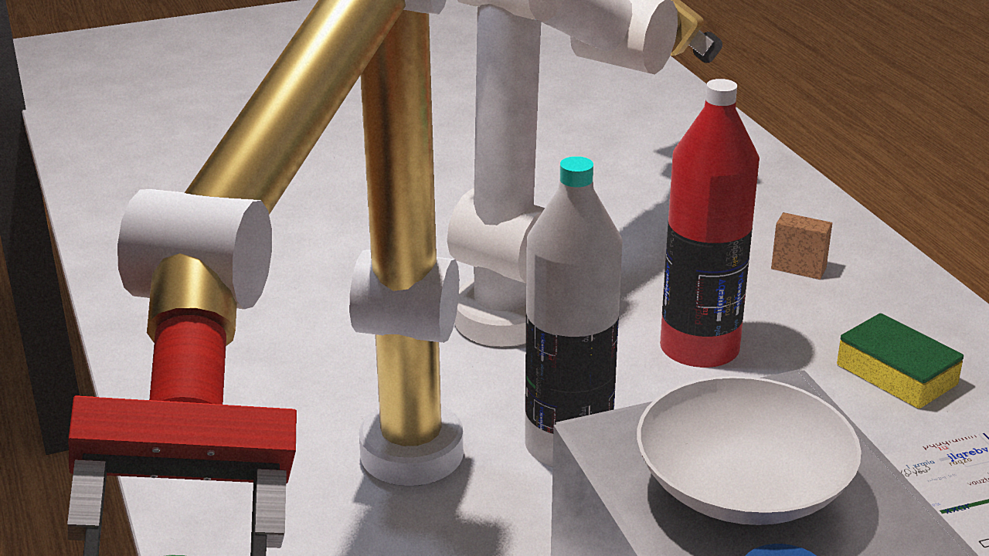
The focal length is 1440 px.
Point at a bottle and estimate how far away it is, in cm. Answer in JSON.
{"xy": [570, 308], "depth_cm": 131.5}
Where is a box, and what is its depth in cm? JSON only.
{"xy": [801, 245], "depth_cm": 170.2}
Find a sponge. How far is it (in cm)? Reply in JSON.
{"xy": [900, 360], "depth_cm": 150.1}
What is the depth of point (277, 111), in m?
1.05
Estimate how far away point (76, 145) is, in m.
2.03
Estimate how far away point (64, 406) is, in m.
2.40
